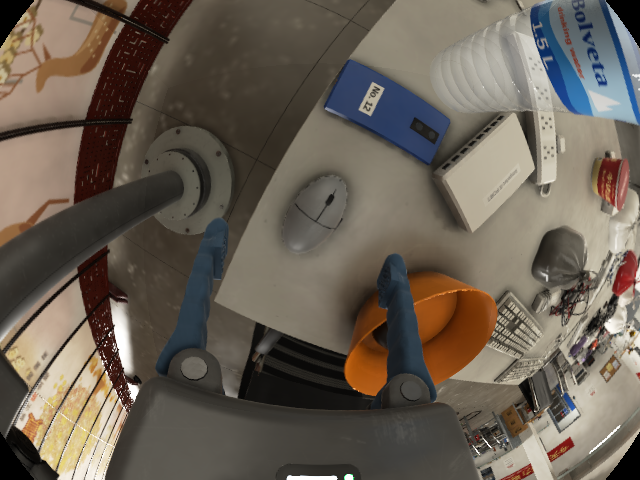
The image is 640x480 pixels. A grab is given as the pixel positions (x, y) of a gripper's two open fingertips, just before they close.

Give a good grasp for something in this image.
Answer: [[289, 190], [337, 236]]

